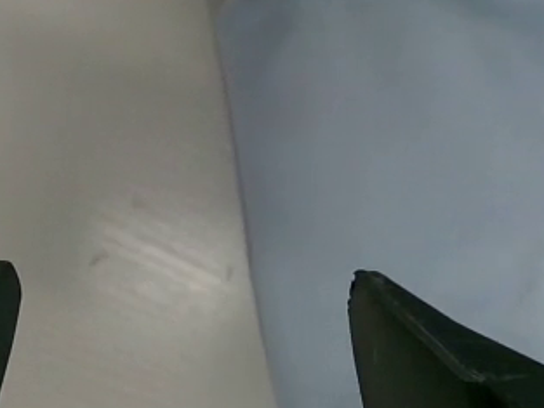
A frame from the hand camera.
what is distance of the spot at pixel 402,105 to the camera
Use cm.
23.6 centimetres
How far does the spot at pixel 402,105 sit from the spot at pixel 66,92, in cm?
11.1 centimetres
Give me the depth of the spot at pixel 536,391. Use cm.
8.3 centimetres
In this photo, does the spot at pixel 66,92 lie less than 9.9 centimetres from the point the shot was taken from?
No
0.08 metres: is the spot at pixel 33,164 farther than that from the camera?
Yes
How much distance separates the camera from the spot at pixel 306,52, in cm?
21.6 centimetres
